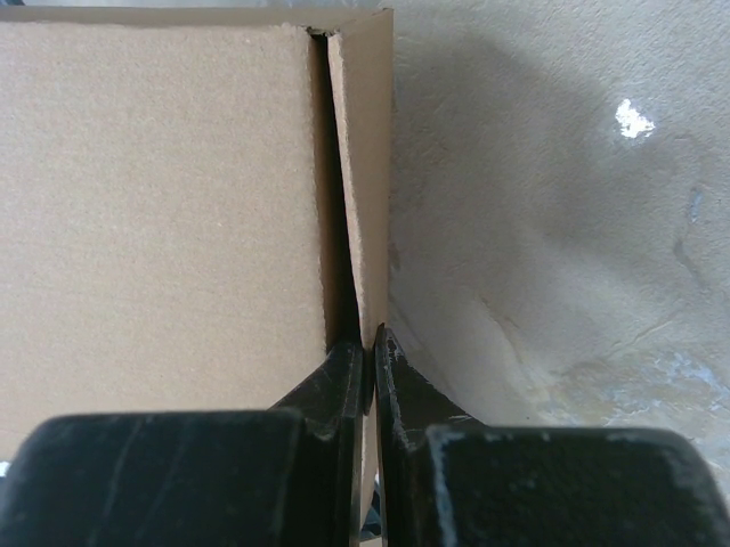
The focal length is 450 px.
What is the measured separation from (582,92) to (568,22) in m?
0.02

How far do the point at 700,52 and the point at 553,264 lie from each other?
0.249ft

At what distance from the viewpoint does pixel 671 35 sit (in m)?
0.11

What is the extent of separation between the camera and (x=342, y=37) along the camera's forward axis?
0.268ft

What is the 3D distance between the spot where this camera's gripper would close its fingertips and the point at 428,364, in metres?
0.10

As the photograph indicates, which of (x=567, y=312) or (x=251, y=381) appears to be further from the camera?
(x=567, y=312)

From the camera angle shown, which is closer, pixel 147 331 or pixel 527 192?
pixel 147 331

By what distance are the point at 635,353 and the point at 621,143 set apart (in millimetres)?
74

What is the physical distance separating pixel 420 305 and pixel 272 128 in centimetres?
15.0

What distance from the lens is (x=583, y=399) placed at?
0.596 feet

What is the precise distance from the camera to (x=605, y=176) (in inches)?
5.38

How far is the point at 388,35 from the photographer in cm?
12.4

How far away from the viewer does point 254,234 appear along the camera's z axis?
10.6 centimetres

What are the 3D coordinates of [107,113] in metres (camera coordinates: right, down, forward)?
(-0.059, -0.037, 0.099)

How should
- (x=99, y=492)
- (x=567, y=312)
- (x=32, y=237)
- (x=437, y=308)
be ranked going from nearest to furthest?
(x=99, y=492)
(x=32, y=237)
(x=567, y=312)
(x=437, y=308)

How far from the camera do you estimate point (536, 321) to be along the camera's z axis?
7.12 inches

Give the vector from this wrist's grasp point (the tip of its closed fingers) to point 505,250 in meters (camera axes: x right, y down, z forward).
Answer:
(0.053, -0.030, 0.026)

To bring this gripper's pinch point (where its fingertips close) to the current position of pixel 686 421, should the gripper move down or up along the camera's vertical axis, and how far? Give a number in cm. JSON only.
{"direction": "down", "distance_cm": 3.1}

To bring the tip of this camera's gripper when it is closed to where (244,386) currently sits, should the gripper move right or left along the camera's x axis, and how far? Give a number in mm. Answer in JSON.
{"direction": "left", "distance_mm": 38}

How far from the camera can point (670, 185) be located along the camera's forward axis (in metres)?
0.12

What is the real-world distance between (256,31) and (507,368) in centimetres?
17.1

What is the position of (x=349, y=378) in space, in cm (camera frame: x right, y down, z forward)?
(-0.5, 2.1, 9.7)

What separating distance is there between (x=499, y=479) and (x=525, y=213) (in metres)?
0.14

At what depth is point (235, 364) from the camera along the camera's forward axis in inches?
5.13

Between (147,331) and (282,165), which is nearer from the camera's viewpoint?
(282,165)

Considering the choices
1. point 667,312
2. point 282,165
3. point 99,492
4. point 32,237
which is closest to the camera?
point 99,492

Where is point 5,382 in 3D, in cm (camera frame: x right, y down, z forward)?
(-13.0, 3.6, 15.7)
